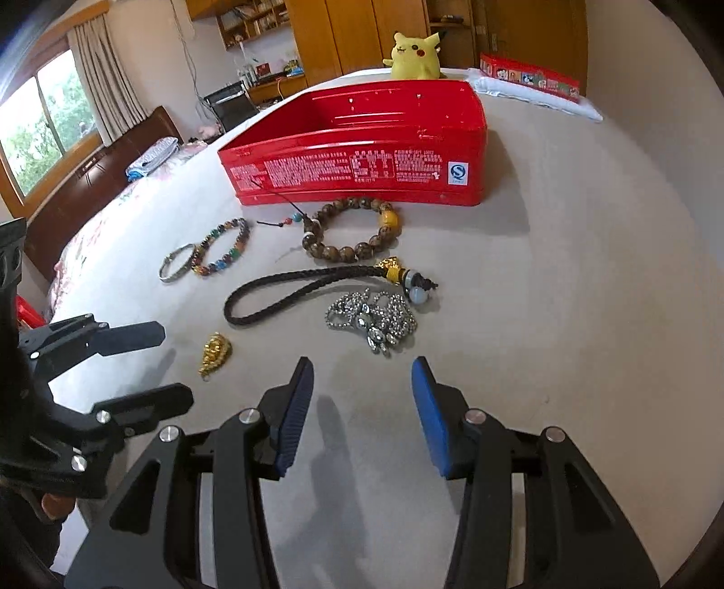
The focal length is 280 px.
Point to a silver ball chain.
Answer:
[376,320]

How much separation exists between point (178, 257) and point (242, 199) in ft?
0.294

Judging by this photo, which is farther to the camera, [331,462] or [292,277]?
[292,277]

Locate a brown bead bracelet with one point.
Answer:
[353,231]

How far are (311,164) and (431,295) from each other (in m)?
0.146

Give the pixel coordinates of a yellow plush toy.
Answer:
(416, 55)

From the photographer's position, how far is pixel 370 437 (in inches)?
4.54

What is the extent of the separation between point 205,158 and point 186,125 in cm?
257.1

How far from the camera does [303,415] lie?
0.322 feet

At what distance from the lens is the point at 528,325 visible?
0.440ft

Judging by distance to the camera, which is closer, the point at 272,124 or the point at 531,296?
the point at 531,296

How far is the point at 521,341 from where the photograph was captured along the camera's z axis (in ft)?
0.426

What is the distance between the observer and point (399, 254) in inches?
7.17

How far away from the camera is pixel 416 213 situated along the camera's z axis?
20.7 cm

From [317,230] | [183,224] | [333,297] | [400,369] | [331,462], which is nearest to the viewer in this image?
[331,462]

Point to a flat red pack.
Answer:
(530, 79)

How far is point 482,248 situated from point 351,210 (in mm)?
110

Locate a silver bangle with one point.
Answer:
[174, 267]

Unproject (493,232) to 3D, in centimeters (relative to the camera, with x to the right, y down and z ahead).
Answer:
(9.4, -4.7, 18.1)

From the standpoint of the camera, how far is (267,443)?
0.069 m

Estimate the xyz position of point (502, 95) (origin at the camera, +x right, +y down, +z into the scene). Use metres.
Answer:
(0.312, -0.449, 0.438)

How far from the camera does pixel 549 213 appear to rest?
186 mm

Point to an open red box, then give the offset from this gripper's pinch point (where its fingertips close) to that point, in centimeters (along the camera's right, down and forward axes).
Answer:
(362, 172), offset (-0.1, -13.5, 7.7)
